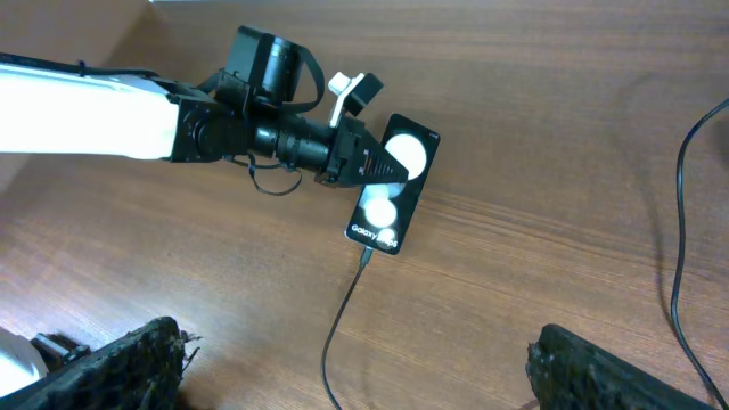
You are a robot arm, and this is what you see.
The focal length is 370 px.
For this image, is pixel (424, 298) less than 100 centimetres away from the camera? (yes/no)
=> yes
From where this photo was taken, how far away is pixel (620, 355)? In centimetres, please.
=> 36 centimetres
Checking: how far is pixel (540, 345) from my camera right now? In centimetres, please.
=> 9 centimetres
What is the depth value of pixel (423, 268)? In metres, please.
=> 0.45 metres
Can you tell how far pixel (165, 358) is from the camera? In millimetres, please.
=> 87 millimetres
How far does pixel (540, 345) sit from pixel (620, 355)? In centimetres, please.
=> 35 centimetres
